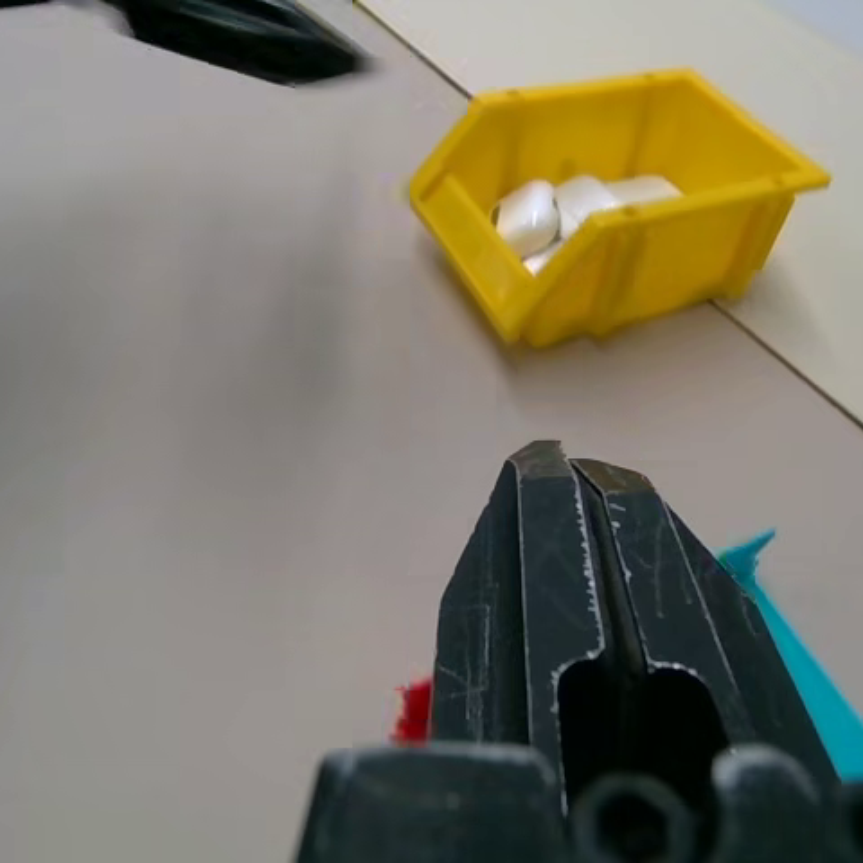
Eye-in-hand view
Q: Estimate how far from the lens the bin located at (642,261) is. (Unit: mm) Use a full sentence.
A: From the lens, the bin located at (642,261) is about 313 mm away.
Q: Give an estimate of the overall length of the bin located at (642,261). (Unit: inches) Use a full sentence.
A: Tip to tip, the bin located at (642,261) measures about 7.5 in.
